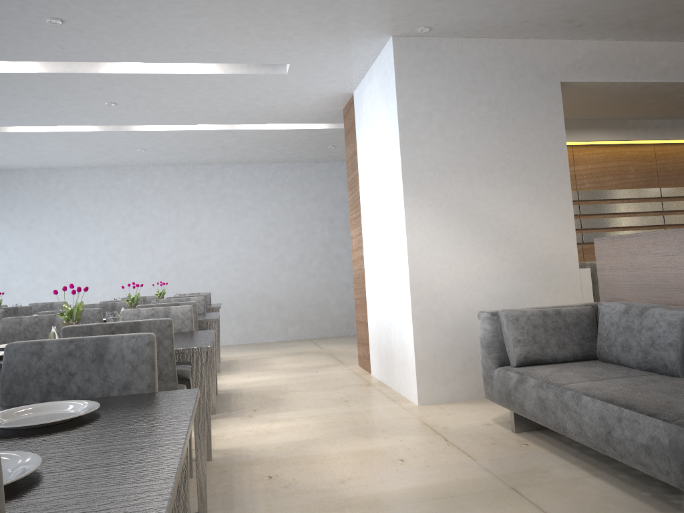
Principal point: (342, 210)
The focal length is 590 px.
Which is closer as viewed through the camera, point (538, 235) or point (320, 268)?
point (538, 235)

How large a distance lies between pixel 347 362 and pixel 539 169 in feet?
9.19

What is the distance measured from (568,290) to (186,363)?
2622 millimetres

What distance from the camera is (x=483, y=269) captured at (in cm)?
403

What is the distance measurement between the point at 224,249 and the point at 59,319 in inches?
200

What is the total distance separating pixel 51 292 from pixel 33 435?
24.3ft

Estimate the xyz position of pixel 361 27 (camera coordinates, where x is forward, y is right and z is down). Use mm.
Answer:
(3923, 126, -1216)

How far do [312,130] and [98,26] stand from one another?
10.6ft

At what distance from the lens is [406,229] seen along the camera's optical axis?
3.96 m

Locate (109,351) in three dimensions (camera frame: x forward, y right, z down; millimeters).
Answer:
(1516, -598, 364)

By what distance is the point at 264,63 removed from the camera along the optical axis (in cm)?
448

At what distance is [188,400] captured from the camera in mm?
1270

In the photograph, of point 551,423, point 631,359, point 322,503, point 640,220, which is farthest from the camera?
point 640,220

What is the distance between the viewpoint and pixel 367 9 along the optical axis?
12.0 ft

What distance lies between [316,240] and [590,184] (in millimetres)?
3931

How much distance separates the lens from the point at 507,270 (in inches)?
160

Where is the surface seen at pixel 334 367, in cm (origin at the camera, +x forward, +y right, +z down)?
(563, -7, 150)

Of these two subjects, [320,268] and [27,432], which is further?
[320,268]

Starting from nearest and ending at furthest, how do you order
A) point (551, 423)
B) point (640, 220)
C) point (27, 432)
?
point (27, 432) < point (551, 423) < point (640, 220)

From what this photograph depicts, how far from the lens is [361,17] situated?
3767 millimetres

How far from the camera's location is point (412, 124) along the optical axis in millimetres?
4058

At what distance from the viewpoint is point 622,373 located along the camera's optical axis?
273 centimetres

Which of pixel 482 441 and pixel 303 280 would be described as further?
pixel 303 280
